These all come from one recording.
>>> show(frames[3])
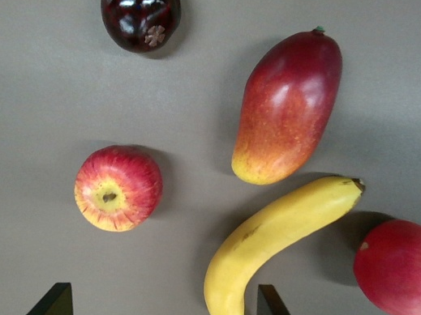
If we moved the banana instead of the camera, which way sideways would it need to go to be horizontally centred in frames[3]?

Left

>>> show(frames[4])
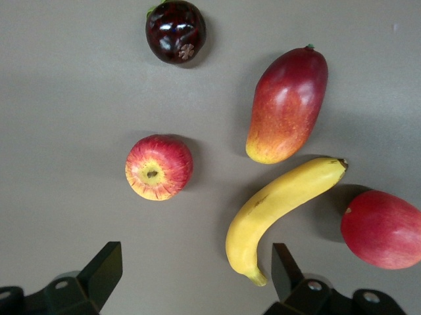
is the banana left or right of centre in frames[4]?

Right

